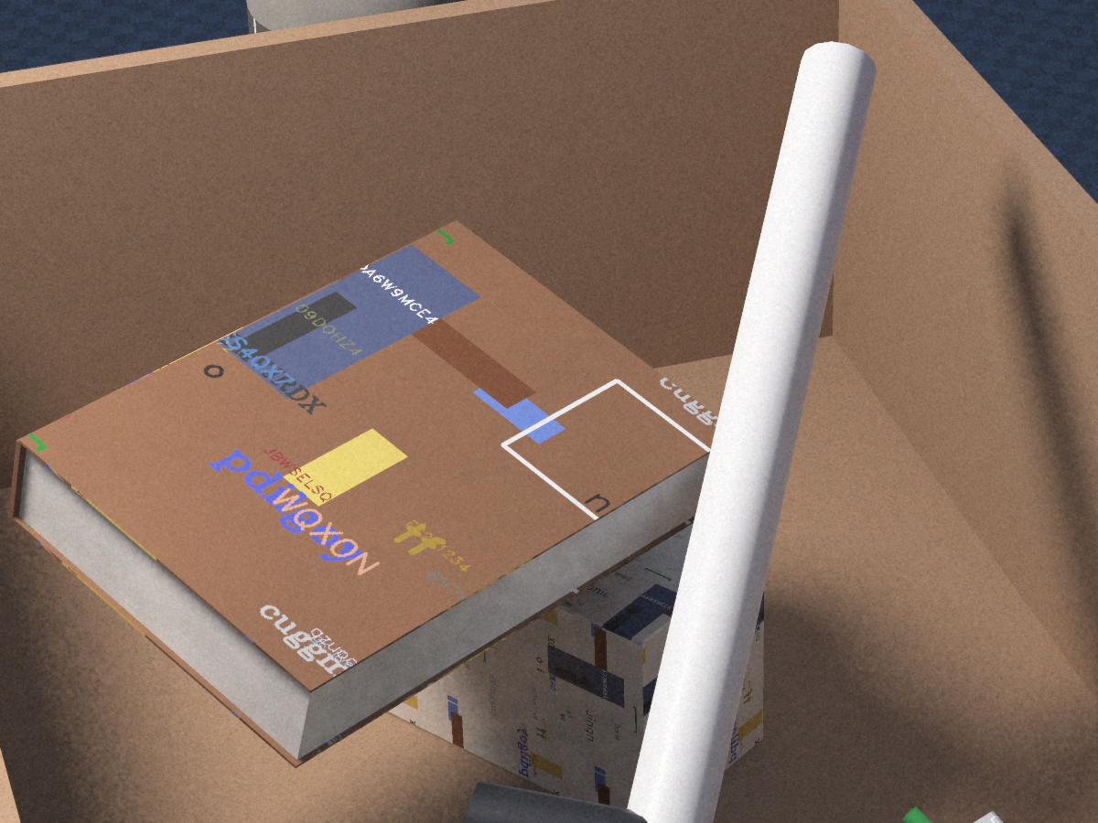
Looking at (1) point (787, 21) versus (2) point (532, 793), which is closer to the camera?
(2) point (532, 793)

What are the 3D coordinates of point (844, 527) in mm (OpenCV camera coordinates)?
(109, 43, 1273)

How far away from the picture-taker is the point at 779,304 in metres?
1.068

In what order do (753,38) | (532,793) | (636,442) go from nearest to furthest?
(532,793)
(636,442)
(753,38)

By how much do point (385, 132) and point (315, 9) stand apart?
5.2 centimetres

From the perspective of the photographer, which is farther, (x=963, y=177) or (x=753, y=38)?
(x=753, y=38)

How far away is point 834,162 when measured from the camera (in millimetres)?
1097

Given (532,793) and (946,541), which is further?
(946,541)

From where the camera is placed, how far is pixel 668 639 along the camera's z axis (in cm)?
101.6

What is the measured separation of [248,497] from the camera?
39.73 inches

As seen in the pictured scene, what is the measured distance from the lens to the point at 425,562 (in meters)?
1.002

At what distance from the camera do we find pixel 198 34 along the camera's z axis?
3.035 m

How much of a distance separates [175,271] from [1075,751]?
377 mm

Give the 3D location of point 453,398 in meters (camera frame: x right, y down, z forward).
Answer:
(-0.029, -0.004, 1.058)

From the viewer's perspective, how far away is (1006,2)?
3046 mm

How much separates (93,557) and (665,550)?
20.6cm

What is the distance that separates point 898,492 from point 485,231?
184 mm

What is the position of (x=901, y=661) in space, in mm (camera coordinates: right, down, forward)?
(123, 87, 1203)

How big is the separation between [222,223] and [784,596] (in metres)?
0.249

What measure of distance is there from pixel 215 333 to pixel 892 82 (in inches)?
10.61

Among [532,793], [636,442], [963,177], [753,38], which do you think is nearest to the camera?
[532,793]

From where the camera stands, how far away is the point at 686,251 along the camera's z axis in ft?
4.414

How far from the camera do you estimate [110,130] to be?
4.085 feet
